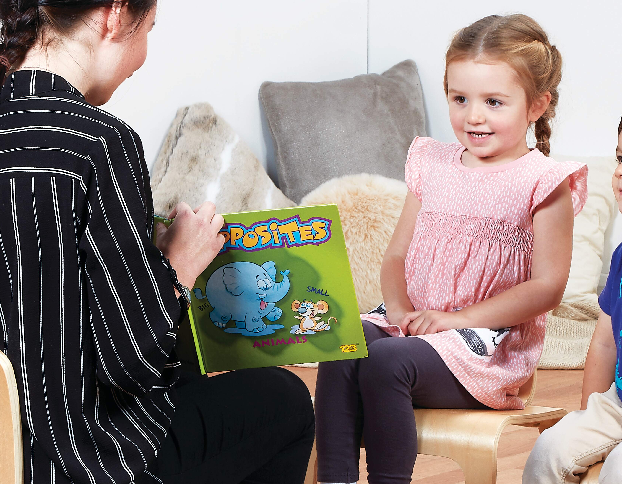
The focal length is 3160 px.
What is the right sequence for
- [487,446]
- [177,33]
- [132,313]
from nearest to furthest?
[132,313] < [487,446] < [177,33]

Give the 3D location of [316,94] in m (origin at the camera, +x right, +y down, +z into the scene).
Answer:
(0.02, -0.44, 9.43)

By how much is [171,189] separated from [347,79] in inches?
49.5

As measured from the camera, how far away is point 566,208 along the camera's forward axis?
473cm

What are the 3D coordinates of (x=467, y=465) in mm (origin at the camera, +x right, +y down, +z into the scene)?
(223, 317, 4498)

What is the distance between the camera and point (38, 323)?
317 centimetres

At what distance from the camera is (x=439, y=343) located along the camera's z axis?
4585 mm

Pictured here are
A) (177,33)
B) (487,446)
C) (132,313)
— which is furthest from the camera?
(177,33)

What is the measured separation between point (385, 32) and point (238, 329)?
21.1 feet

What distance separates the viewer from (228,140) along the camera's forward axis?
8.97 metres

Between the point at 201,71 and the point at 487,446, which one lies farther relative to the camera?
the point at 201,71

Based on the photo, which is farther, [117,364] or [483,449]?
[483,449]

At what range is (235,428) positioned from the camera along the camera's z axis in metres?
3.52

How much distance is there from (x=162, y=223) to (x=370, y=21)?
668 cm

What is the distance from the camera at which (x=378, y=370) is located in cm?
450

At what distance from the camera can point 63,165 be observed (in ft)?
10.3

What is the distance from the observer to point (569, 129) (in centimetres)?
939

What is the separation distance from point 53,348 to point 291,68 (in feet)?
21.6

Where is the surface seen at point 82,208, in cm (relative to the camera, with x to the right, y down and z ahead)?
(-23, -3, 317)

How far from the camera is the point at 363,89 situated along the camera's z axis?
31.5 ft

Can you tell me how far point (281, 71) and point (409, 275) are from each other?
15.5ft

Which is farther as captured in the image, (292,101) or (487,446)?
(292,101)

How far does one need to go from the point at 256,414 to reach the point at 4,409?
0.50 metres
